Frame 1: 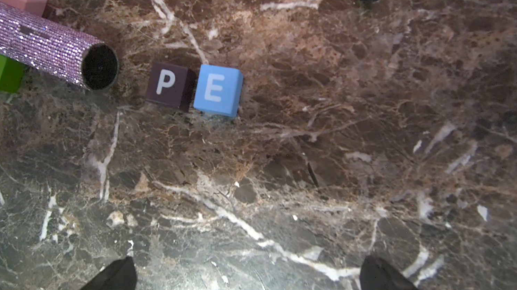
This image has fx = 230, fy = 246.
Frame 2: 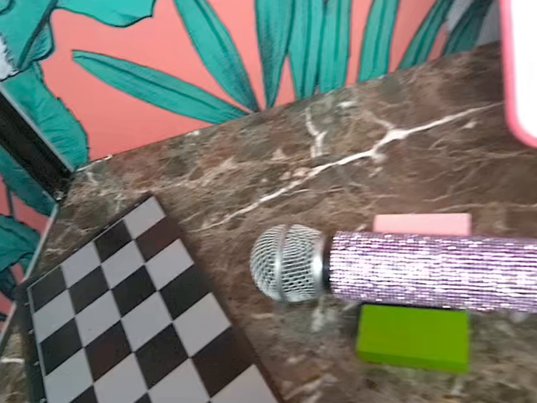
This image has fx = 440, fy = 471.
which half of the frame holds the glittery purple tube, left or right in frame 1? left
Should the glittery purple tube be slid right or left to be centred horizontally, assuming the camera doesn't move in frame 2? left
